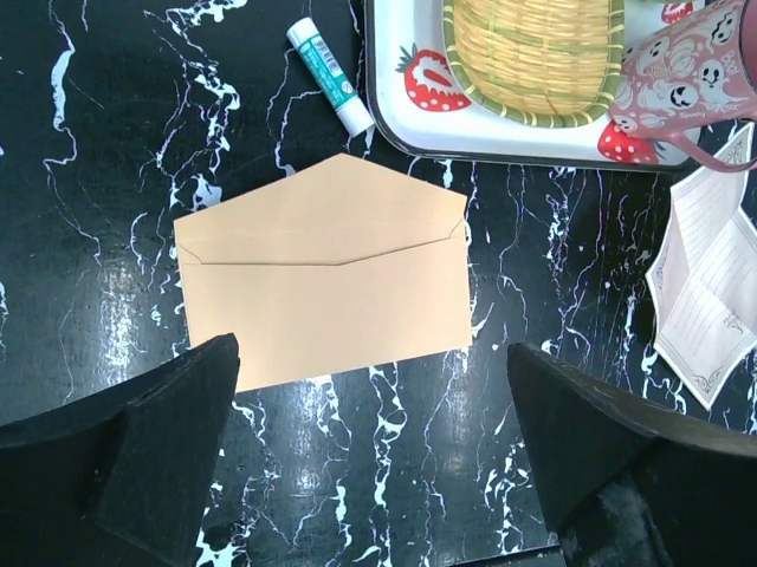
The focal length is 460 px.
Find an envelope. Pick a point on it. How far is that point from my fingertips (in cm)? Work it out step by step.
Where the fingertips would meet: at (374, 347), depth ≈ 14.9 cm
Envelope: at (332, 268), depth ≈ 34.3 cm
Ahead = object depth - fingertip depth = 34.3 - 14.9 = 19.4 cm
Right of the fingertips ≈ -3.3 cm
Down from the fingertips ≈ -3.3 cm
Total distance = √(ahead² + right² + down²) = √(19.4² + (-3.3)² + (-3.3)²) = 20.0 cm
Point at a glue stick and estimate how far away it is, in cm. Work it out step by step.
Location: (303, 34)
Edge pixels: (296, 22), (362, 130)
Size in the image = √((362 - 296)² + (130 - 22)²) = 127 px
Real size ≈ 8.2 cm
Distance = focal length × real size / size in the image = 460 × 8.2 / 127 = 29.7 cm
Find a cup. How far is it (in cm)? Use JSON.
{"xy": [690, 77], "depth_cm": 34.0}
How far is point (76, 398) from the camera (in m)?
0.292
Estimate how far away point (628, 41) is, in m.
0.410
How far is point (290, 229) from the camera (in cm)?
32.8
